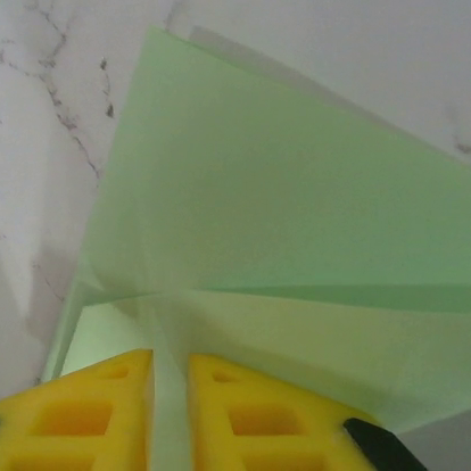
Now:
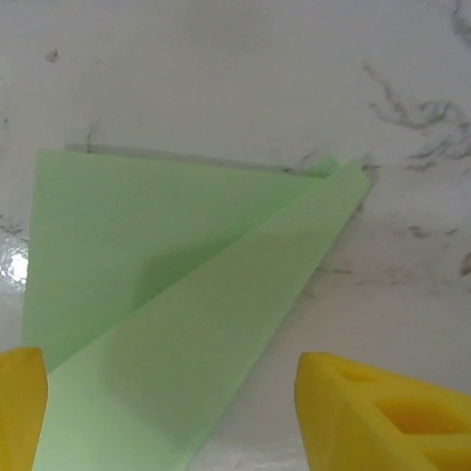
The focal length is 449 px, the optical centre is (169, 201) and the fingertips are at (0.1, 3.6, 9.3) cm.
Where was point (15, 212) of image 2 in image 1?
[73, 100]
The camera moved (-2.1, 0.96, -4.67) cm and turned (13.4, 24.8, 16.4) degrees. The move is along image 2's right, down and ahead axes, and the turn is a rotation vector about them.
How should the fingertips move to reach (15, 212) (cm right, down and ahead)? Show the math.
Match in image 1: (73, 100)
Lens distortion: small
Without the rotation = (73, 100) rotated by (-13.4, -24.8, -16.4) degrees = (-177, 266)
Shift in x = -177 − 15 = -192 px
Pixels from centre = -177 − 169 = -346 px
Depth = (focal length × move right − pixels from centre × move ahead) ÷ shift = (449 × (-2.1) − (-346) × (-4.67)) ÷ (-192) = (-942.9 − 1615.82) ÷ (-192) = -2558.72 ÷ (-192) = 13.3 cm
Right of the camera = (x − centre x) × depth ÷ focal length = (15 − 169) × 13.3 ÷ 449 = -4.6 cm
Down from the camera = (y − centre y) × depth ÷ focal length = (212 − 201) × 13.3 ÷ 449 = 0.3 cm
Offset = (right, down, depth) − fingertips = (-4.6, 0.3, 13.3) − (0.1, 3.6, 9.3) = (-4.7, -3.3, 4.0) cm
Between the fingers? no
